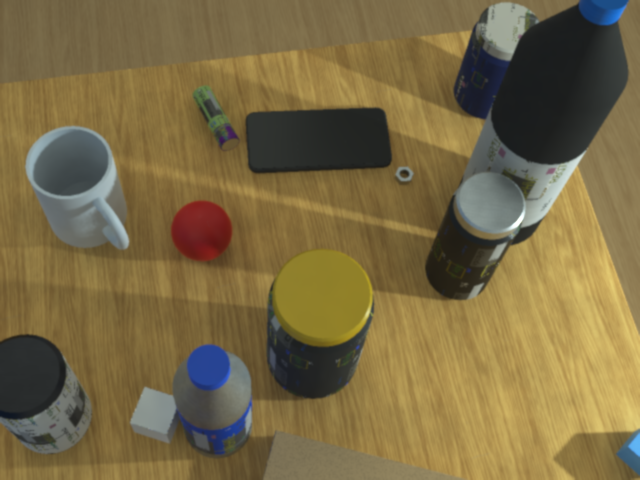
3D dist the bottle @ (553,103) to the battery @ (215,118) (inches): 14
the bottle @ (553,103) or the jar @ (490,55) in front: bottle
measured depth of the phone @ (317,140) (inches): 35
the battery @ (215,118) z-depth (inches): 35
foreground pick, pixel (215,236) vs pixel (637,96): pixel (215,236)
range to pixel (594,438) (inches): 31
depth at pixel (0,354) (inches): 26
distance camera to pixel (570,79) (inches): 25
